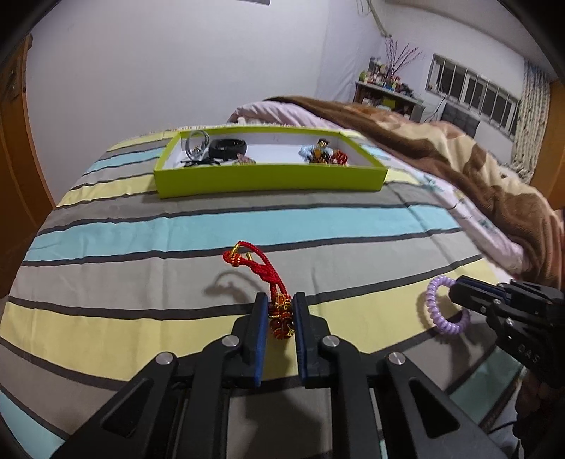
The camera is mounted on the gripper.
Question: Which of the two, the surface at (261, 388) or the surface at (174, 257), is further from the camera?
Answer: surface at (174, 257)

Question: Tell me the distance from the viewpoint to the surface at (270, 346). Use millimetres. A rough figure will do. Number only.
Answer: 118

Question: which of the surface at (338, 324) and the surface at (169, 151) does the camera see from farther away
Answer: surface at (169, 151)

